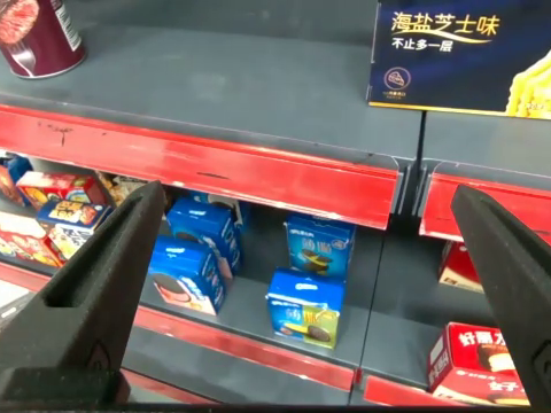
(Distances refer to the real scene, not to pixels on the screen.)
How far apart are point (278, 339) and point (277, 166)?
1.259 feet

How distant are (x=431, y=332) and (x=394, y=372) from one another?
0.278ft

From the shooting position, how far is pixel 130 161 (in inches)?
11.92

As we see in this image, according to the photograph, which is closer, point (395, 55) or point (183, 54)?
point (395, 55)

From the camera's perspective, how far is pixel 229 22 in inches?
14.96

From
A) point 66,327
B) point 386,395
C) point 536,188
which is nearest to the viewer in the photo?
point 66,327

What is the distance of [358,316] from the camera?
593 millimetres

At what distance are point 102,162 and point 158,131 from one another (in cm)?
6.6

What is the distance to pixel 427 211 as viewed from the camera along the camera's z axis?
0.792 ft

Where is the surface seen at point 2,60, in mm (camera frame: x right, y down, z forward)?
(-256, -138, 359)

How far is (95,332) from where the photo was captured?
7.7 centimetres

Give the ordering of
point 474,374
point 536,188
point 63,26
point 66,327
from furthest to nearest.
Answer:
point 474,374 → point 63,26 → point 536,188 → point 66,327

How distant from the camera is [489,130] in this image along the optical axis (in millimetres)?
252

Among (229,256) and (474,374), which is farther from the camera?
(229,256)

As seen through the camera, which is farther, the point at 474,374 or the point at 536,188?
the point at 474,374

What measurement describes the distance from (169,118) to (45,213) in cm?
42.1

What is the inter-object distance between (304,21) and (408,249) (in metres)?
0.428

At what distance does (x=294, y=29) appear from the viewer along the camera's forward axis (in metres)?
0.363

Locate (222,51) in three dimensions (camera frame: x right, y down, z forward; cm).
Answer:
(-4.9, -14.3, 34.7)

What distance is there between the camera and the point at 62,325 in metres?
0.071

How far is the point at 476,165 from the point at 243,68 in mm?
202

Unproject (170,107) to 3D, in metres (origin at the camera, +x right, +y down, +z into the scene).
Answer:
(-0.082, -0.078, 0.297)

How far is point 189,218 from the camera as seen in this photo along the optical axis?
1.845ft
